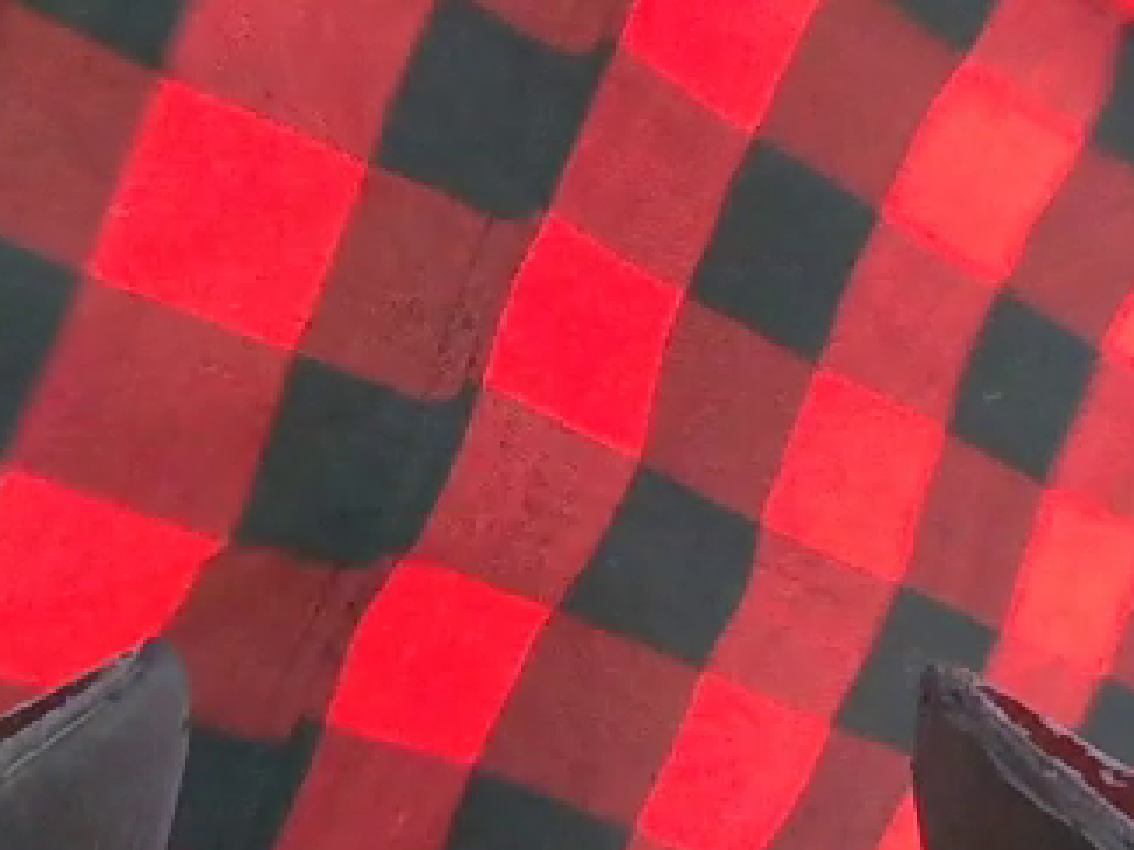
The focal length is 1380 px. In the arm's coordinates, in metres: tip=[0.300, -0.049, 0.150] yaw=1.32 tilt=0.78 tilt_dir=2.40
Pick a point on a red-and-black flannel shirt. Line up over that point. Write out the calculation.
Red-and-black flannel shirt: pixel (593, 222)
Where the gripper would land: (294, 489)
Gap right in the picture ~ 0.063 m
Gap up in the picture ~ 0.051 m
Picture right, in the arm's axes = (cos(yaw), sin(yaw)) = (cos(1.32), sin(1.32)) = (0.248, 0.969)
Picture up, in the arm's axes = (-sin(yaw), cos(yaw)) = (-0.969, 0.248)
Move = gap right * picture right + gap up * picture up = 0.063 * (0.248, 0.969) + 0.051 * (-0.969, 0.248) = (-0.034, 0.074) m
Goal = tip + move = (0.300, -0.049) + (-0.034, 0.074) = (0.266, 0.025) m
Distance to move = sqrt((-0.034)**2 + 0.074**2) = 0.081 m
Already lined up (within 0.02 m)? 0.081 >= 0.02, so no
